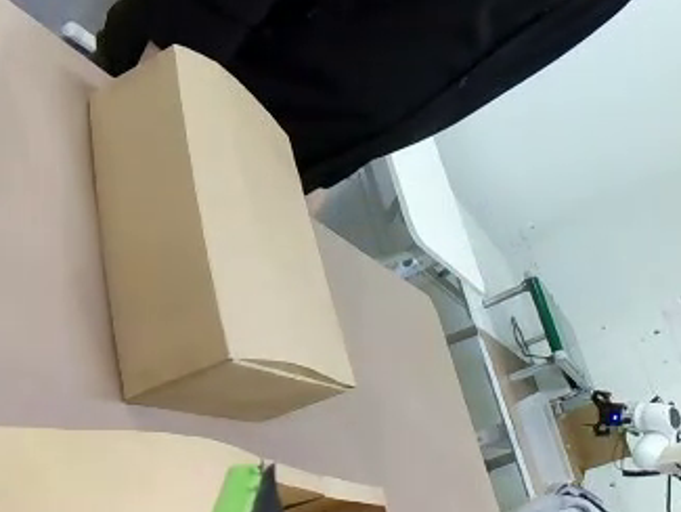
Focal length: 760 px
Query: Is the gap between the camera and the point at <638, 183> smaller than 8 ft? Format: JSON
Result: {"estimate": false}
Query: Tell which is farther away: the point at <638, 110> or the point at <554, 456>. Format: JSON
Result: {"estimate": "point at <638, 110>"}
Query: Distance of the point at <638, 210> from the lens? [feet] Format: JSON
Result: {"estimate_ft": 12.2}
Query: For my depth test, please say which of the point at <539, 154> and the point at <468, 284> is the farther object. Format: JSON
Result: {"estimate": "point at <539, 154>"}
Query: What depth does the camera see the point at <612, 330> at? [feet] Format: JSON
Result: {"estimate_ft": 11.7}
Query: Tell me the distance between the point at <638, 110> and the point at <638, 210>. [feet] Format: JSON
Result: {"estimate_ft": 2.0}
